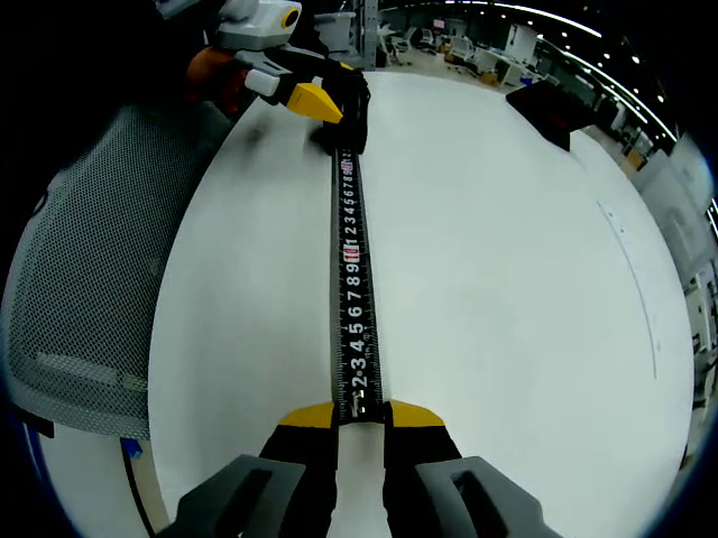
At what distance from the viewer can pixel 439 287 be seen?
0.159 meters

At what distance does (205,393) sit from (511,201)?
1.031 feet

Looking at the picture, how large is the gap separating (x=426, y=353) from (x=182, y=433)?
0.184m

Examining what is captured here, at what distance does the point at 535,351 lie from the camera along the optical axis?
13.8 centimetres

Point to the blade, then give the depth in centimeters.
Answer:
[353, 280], 13.7 centimeters

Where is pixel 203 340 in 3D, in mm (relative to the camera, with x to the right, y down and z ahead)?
(-112, 40, 139)

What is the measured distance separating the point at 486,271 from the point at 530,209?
11.4 cm

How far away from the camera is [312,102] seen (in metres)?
0.154

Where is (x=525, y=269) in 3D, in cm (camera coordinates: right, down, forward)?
(13.9, -1.3, 16.6)

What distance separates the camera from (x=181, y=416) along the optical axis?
4.49 inches

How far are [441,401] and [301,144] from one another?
0.283 m

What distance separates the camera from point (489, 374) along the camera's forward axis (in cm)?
13.3

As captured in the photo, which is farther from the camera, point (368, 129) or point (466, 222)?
point (368, 129)

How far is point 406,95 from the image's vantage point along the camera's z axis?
0.300 m

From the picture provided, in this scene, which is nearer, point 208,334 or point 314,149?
point 208,334

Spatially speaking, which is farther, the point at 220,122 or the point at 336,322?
the point at 220,122

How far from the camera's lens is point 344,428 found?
0.120 metres

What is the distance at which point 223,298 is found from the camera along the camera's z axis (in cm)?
15.3
